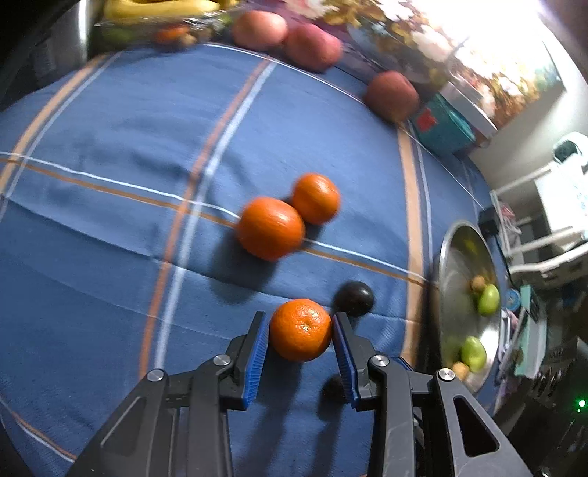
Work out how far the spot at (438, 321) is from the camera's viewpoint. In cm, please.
16.7cm.

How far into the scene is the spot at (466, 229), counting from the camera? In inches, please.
9.5in.

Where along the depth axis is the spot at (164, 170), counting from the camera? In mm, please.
130mm.

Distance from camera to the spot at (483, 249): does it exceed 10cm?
Yes.

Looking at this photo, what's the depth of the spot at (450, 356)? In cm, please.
21.7cm.

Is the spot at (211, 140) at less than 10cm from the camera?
No.

